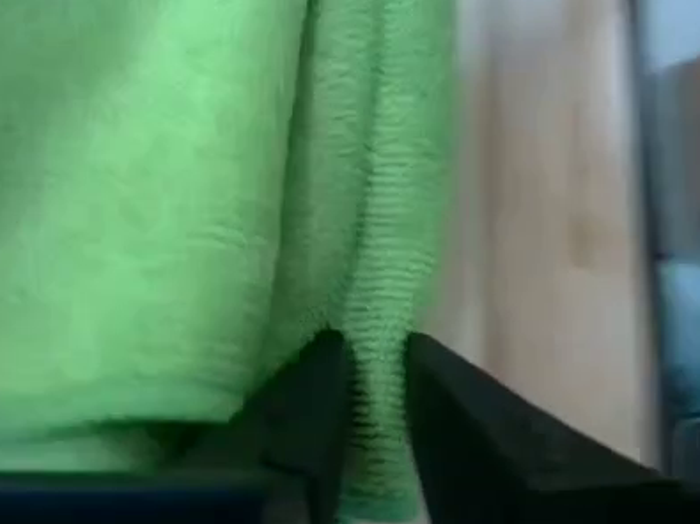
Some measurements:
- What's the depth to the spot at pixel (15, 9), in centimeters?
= 8.9
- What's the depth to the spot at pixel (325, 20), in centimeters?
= 11.3
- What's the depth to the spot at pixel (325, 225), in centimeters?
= 10.5
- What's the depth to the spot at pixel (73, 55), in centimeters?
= 9.2
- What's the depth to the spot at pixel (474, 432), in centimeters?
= 7.0
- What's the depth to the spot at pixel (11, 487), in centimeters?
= 3.4
